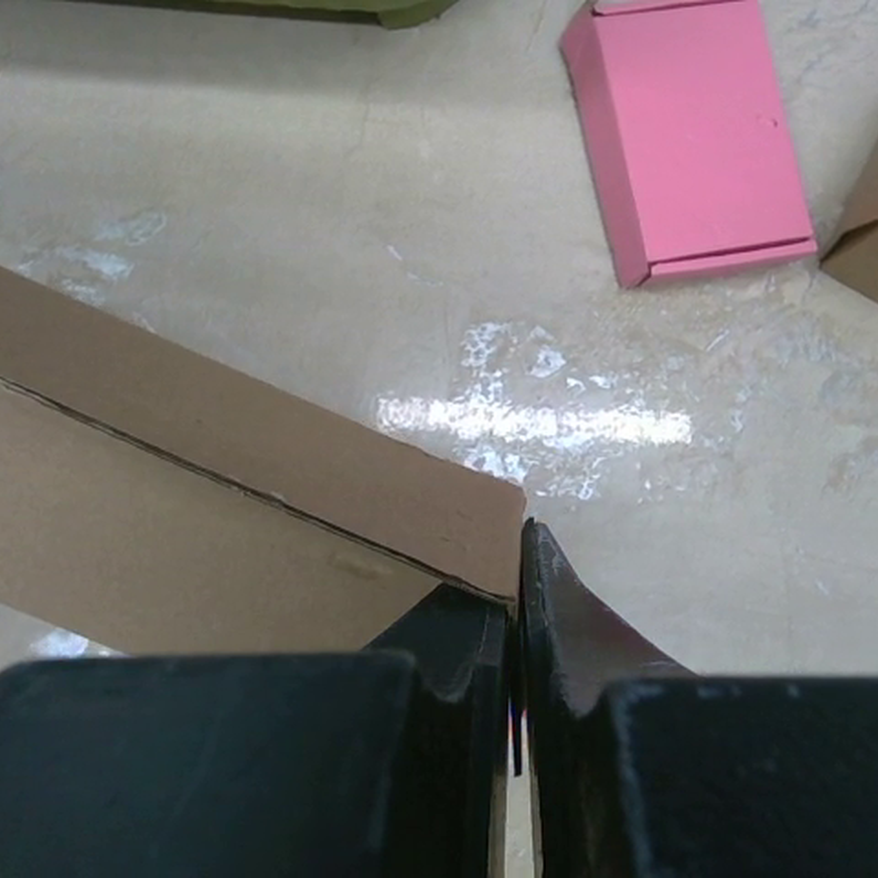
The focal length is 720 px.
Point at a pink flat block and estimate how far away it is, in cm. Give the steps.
Location: (681, 139)
Endpoints: (587, 156), (783, 109)
Span in pixels = sqrt((783 - 587)^2 + (156 - 109)^2) = 202 px
Real span: about 9.2 cm
Distance = focal length * real span / span in pixels = 720 * 9.2 / 202 = 32.8 cm
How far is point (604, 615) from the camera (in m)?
0.094
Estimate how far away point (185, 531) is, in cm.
15.7
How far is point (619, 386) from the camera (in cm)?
34.1
